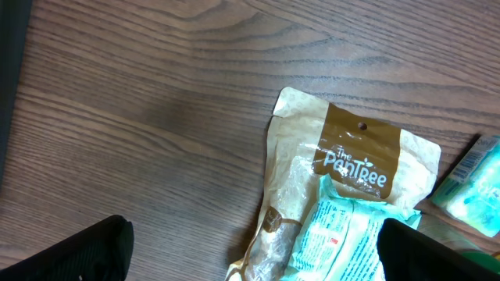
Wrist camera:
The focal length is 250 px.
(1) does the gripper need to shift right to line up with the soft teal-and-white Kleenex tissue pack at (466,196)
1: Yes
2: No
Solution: 1
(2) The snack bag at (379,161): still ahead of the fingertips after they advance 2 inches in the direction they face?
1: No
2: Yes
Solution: 2
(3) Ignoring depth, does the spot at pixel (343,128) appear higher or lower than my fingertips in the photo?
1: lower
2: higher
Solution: 2
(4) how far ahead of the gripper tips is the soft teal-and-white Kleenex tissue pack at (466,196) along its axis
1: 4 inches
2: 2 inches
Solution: 1
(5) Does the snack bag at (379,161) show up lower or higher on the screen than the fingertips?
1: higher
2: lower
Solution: 1
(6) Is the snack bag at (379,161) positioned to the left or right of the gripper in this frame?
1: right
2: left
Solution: 1
